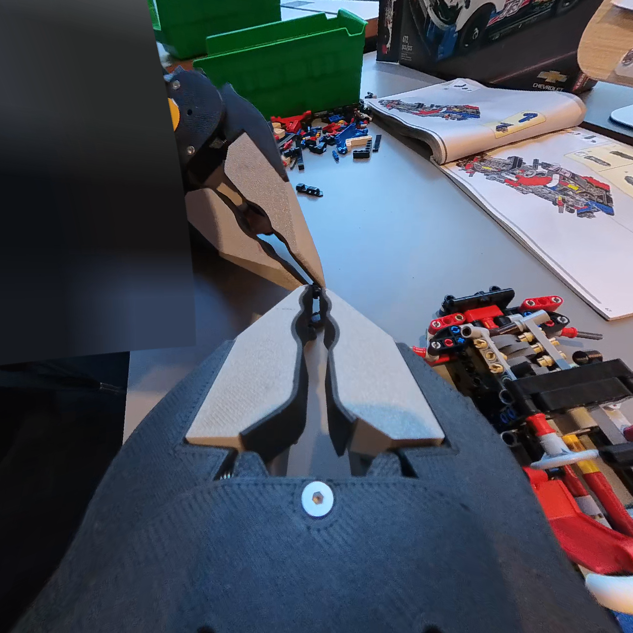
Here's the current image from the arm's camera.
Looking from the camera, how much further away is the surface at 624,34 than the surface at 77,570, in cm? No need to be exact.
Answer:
The depth offset of the surface at 624,34 relative to the surface at 77,570 is 24 centimeters.
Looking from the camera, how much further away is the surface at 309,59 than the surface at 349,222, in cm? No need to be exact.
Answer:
The depth offset of the surface at 309,59 relative to the surface at 349,222 is 13 centimeters.
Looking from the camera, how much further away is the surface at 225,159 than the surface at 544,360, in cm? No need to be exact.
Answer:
The depth offset of the surface at 225,159 relative to the surface at 544,360 is 3 centimeters.
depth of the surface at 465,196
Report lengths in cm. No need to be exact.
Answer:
The distance between the lens and the surface at 465,196 is 29 centimeters.
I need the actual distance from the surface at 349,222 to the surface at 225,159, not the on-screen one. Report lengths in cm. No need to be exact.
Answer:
The real-world distance between the surface at 349,222 and the surface at 225,159 is approximately 15 centimeters.
